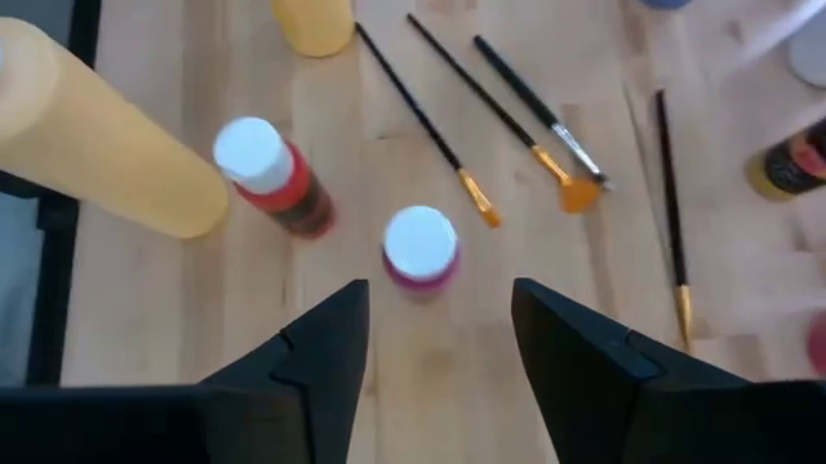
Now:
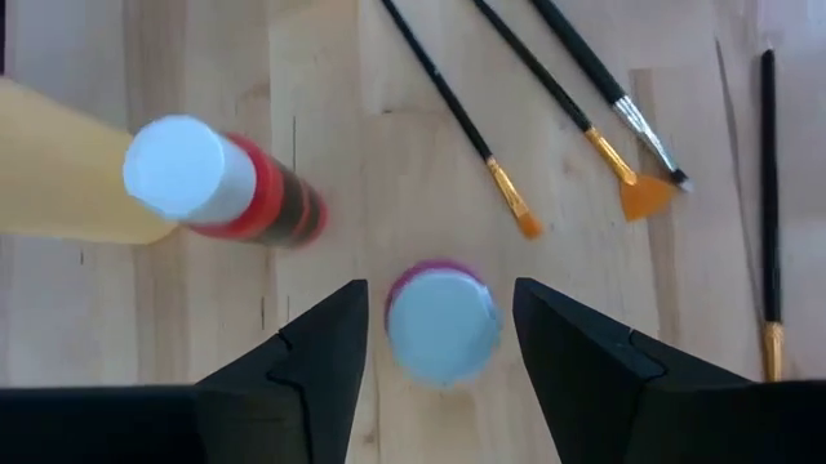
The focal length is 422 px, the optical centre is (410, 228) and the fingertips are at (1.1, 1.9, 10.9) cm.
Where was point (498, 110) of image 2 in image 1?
[465, 134]
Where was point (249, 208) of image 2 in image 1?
[286, 184]
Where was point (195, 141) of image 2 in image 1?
[261, 132]
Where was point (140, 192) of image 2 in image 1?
[224, 163]
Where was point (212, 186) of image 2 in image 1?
[266, 162]
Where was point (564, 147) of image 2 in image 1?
[515, 161]
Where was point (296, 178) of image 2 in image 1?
[316, 179]
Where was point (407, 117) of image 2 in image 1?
[396, 142]
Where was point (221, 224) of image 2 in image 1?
[265, 194]
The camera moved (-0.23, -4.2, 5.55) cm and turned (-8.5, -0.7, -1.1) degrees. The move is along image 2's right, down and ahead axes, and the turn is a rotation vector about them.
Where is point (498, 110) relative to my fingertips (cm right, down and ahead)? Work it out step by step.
In image 1: (465, 134)
Lens distortion: small
Without the rotation = (465, 134) rotated by (8.5, 0.7, 1.1) degrees = (475, 66)
Parallax in y = 66 - 110 = -44 px
Pixels from centre = 66 - 228 = -162 px
Depth = (focal length * move down - pixels from centre * move ahead) / parallax = (422 * (-4.2) - (-162) * 5.55) / (-44) = (-1772.4 - (-899.1)) / (-44) = -873.3 / (-44) = 19.8 cm
Right of the camera = (x - centre x) * depth / focal length = (498 - 410) * 19.8 / 422 = 4.1 cm
Down from the camera = (y - centre y) * depth / focal length = (110 - 228) * 19.8 / 422 = -5.5 cm
Offset = (right, down, depth) - fingertips = (4.1, -5.5, 19.8) - (1.1, 1.9, 10.9) = (3.0, -7.4, 8.9) cm
Would the fingertips close on that exact spot? no
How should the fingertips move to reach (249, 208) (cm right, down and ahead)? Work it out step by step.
In image 1: (286, 184)
Lens distortion: small
Without the rotation = (286, 184) rotated by (8.5, 0.7, 1.1) degrees = (290, 117)
Parallax in y = 117 - 208 = -91 px
Pixels from centre = 117 - 228 = -111 px
Depth = (focal length * move down - pixels from centre * move ahead) / parallax = (422 * (-4.2) - (-111) * 5.55) / (-91) = (-1772.4 - (-616.05)) / (-91) = -1156.35 / (-91) = 12.7 cm
Right of the camera = (x - centre x) * depth / focal length = (249 - 410) * 12.7 / 422 = -4.8 cm
Down from the camera = (y - centre y) * depth / focal length = (208 - 228) * 12.7 / 422 = -0.6 cm
Offset = (right, down, depth) - fingertips = (-4.8, -0.6, 12.7) - (1.1, 1.9, 10.9) = (-5.9, -2.5, 1.8) cm
Would the fingertips close on that exact spot? no
